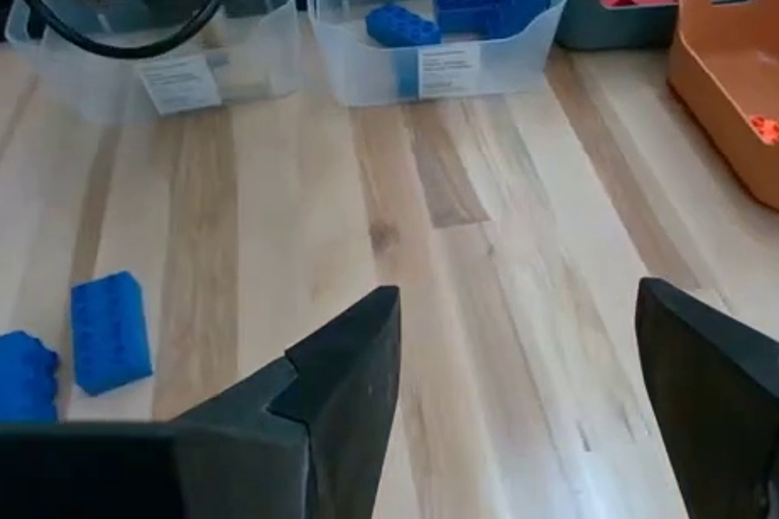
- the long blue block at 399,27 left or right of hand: left
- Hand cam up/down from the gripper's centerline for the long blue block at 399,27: up
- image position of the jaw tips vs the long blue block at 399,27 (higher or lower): lower
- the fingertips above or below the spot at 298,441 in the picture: above
